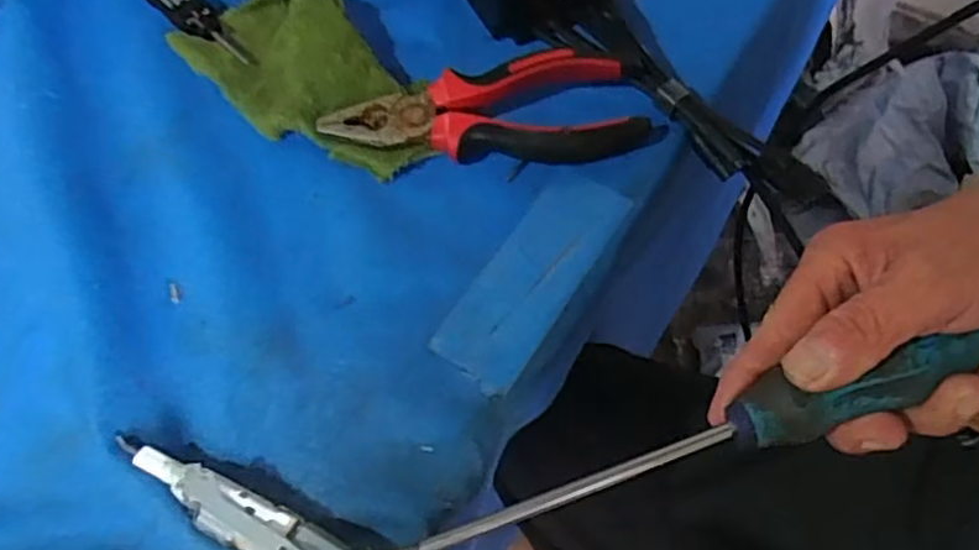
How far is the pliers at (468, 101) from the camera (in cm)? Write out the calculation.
Edge pixels: (316, 122), (657, 124)
Physical span parallel to the image plane: about 16.8 cm
Apparent span = sqrt((657 - 316)^2 + (124 - 122)^2) = 341 px
Focal length: about 740 px
Distance = focal length * physical span / apparent span = 740 * 16.8 / 341 = 36.5 cm
